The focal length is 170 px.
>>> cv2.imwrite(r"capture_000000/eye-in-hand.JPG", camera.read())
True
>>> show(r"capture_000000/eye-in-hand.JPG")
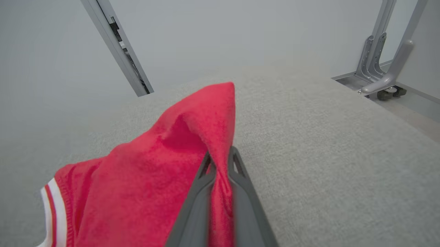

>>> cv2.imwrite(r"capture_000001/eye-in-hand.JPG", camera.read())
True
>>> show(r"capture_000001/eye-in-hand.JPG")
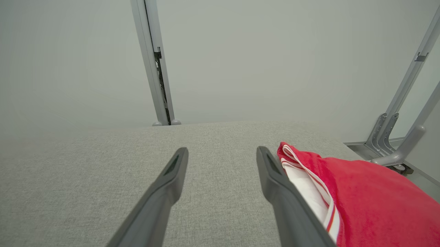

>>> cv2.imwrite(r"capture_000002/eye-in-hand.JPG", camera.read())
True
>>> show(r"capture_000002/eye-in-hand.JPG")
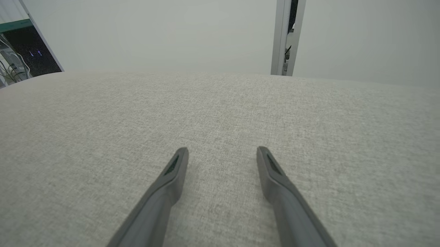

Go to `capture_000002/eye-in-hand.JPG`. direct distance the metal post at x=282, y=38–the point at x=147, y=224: 52.7 cm
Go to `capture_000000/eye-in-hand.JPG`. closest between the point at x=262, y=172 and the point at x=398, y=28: The point at x=262, y=172
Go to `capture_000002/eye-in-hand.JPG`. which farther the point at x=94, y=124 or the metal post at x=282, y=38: The metal post at x=282, y=38
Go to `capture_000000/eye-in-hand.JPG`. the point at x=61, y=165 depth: 23.1 cm
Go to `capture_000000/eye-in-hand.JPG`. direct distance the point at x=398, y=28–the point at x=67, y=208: 118.1 cm
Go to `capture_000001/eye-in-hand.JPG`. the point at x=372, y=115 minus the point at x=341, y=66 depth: 13.6 cm
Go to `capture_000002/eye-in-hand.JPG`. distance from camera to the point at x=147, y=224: 6.2 cm
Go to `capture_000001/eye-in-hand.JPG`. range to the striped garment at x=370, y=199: 18.7 cm
